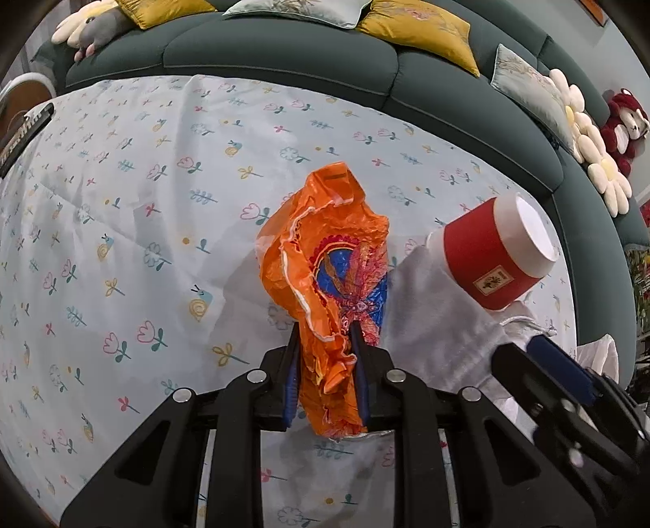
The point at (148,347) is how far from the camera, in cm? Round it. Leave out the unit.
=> 12
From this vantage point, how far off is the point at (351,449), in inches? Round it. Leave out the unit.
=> 5
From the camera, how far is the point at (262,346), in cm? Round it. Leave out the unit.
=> 13
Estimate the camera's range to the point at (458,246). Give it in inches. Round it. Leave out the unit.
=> 6
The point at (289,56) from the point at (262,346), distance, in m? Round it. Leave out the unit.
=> 0.67
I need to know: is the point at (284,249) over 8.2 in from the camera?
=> No
